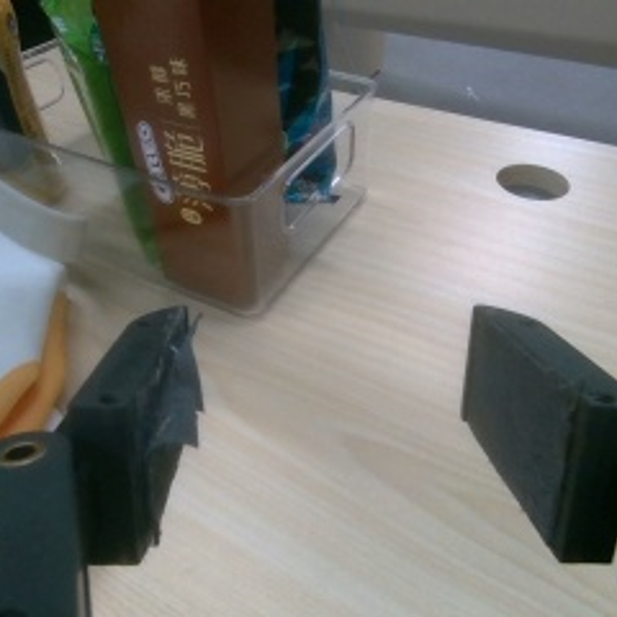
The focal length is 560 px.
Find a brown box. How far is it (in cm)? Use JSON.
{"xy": [191, 47], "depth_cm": 21.0}
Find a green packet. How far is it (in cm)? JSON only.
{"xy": [78, 57], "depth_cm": 24.2}
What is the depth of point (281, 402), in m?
0.267
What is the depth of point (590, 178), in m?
0.403
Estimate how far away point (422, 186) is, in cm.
40.2
